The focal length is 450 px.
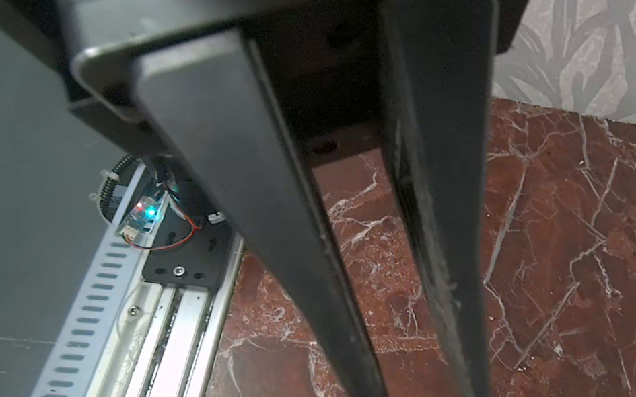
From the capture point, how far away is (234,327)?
18.13 inches

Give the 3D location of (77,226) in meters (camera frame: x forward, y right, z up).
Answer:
(0.530, -0.228, -0.032)

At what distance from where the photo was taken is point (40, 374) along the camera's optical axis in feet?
1.443

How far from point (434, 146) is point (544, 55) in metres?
0.700

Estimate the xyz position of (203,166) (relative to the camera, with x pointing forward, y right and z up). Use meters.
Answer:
(0.084, -0.018, 0.004)

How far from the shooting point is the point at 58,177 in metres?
0.566

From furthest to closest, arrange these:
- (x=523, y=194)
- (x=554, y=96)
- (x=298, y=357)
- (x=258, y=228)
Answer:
(x=554, y=96) → (x=523, y=194) → (x=298, y=357) → (x=258, y=228)

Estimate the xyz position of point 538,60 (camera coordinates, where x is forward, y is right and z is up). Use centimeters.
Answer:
(67.7, 34.2, 20.1)

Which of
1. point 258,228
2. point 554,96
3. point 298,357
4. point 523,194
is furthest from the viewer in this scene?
point 554,96

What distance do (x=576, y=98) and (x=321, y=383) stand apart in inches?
23.65

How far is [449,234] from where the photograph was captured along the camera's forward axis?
0.276 ft

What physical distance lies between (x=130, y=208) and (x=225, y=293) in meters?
0.137

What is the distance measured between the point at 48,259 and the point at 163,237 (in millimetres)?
100

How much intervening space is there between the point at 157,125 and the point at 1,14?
0.031 m

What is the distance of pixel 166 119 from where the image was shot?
0.084 metres

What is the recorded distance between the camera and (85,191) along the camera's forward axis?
1.818 feet

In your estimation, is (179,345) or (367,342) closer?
(367,342)

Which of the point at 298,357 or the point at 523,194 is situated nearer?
the point at 298,357

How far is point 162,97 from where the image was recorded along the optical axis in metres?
0.084

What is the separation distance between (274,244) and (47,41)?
53mm

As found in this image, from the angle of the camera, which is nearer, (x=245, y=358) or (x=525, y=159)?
(x=245, y=358)

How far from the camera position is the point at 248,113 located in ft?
0.273

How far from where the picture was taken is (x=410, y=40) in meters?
0.082
